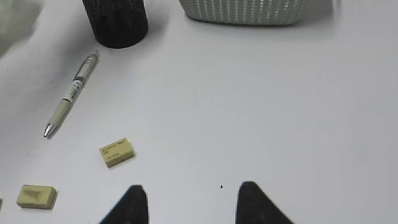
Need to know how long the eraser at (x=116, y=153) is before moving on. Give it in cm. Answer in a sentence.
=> It's 3.3 centimeters long.
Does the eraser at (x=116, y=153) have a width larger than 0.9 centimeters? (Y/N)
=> Y
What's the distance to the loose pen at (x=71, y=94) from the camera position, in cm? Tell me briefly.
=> Estimated at 43.9 centimeters.
